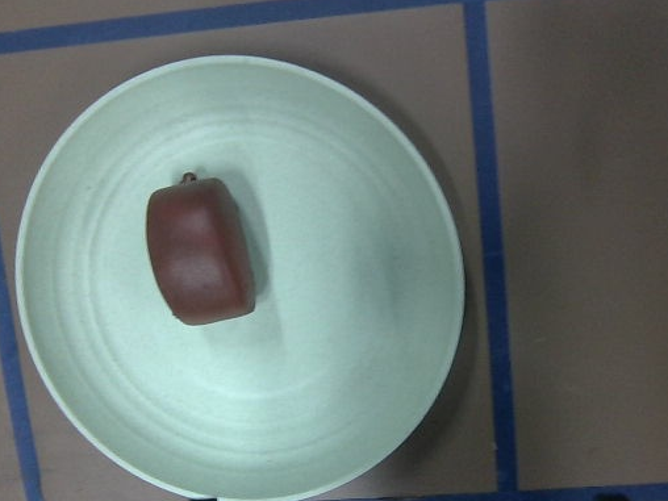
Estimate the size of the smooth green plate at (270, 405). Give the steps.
Actual size ≈ 19.9 cm
Opposite edges: (78, 119), (400, 441)
Size in the image = √((400 − 78)² + (441 − 119)²) = 455 px
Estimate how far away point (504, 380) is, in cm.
29.2
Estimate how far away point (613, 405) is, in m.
0.29
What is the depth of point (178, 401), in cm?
29.9
